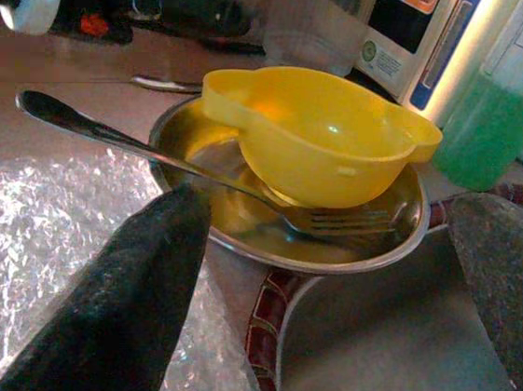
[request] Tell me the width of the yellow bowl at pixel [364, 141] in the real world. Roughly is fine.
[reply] Around 11 centimeters, I'd say.
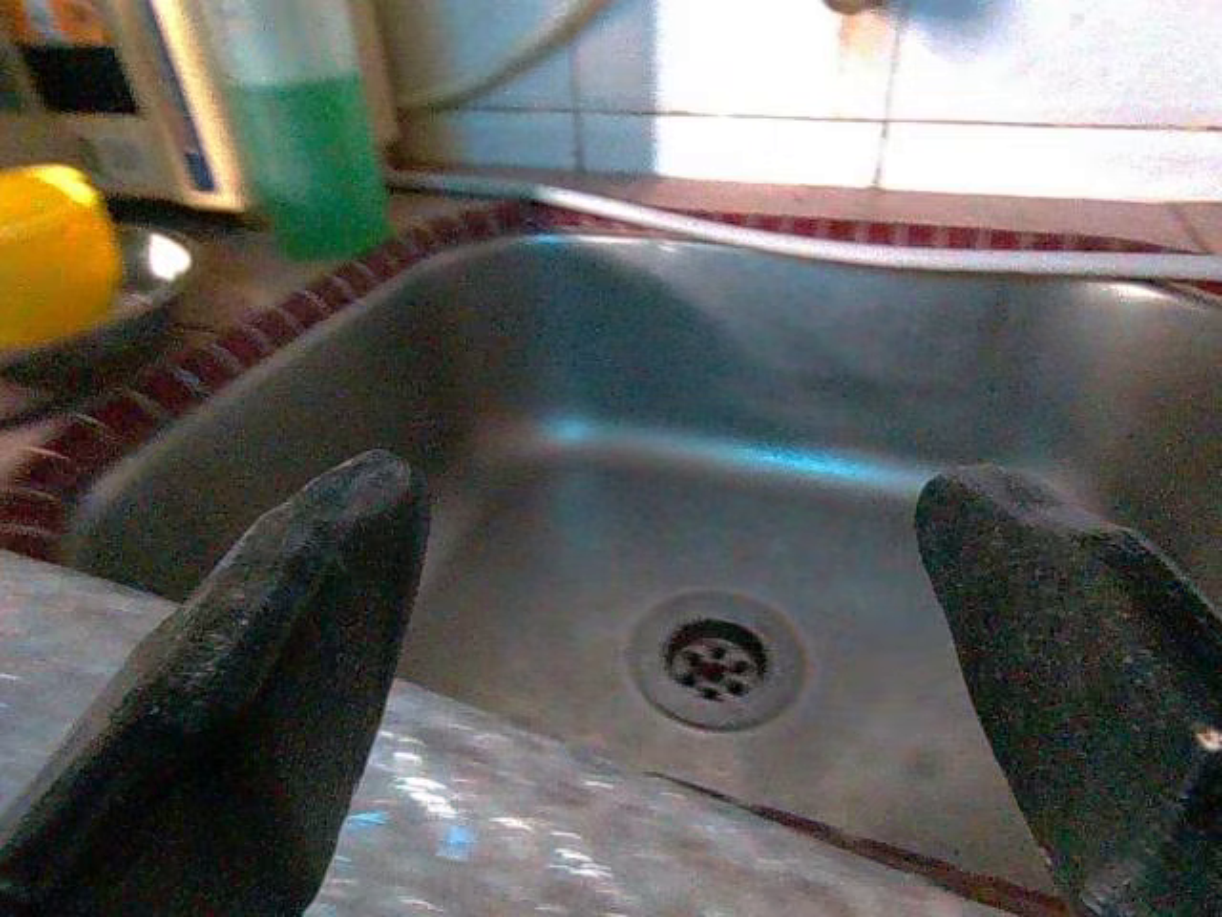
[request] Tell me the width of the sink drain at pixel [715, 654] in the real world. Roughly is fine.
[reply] Around 8 centimeters, I'd say.
